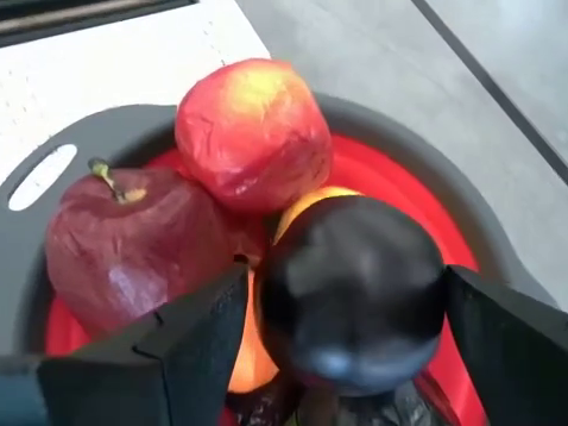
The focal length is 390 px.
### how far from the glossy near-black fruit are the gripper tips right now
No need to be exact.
1cm

